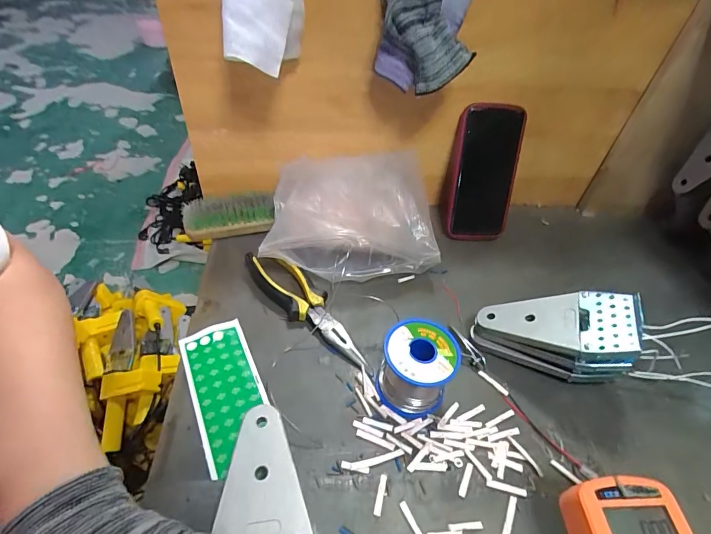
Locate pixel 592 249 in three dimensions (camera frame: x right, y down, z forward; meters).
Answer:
(0.339, -0.025, 0.565)

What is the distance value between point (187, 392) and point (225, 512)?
0.402 feet

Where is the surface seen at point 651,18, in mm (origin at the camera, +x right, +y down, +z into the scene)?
(337, -283, 451)

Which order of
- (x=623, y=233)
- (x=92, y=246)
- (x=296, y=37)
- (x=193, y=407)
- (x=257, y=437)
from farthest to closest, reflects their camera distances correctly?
(x=92, y=246) > (x=623, y=233) > (x=296, y=37) > (x=193, y=407) > (x=257, y=437)

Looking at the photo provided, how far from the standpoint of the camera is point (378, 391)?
1.224 ft

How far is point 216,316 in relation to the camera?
42.1 cm

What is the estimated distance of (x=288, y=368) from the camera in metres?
0.39

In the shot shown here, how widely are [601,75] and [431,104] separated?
224mm

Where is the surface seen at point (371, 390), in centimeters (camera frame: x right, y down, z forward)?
(1.5, 11.7, 37.5)

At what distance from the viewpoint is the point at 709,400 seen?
403 mm

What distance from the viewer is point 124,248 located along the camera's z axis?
161.5 centimetres

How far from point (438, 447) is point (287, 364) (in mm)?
158

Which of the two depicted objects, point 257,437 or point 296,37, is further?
point 296,37

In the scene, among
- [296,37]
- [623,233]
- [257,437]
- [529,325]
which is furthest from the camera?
[623,233]

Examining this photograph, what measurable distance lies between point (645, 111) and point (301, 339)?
524mm

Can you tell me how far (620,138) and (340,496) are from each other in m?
0.57

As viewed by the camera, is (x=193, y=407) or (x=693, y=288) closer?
(x=193, y=407)

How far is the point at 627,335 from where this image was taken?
0.34m

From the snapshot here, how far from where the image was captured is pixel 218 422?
0.34 metres

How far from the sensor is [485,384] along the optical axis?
39.1 cm

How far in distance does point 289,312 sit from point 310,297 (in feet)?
0.09

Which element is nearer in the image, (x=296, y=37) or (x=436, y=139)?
(x=296, y=37)

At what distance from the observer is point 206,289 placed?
45.3 cm
